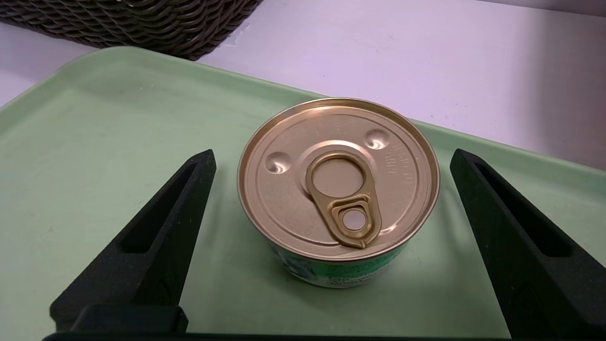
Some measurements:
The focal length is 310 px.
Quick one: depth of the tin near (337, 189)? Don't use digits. ten centimetres
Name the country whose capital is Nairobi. Kenya
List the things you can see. A can, a pale green tray, a dark woven basket, black gripper fingers
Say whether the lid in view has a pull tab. Yes, it does.
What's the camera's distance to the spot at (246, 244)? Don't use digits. thirteen centimetres
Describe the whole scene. A small metal can with a pull-tab lid and a green label stands on a pale green tray, between two black gripper fingers. Behind the tray is a pale surface, with part of a dark brown woven basket at the top left.
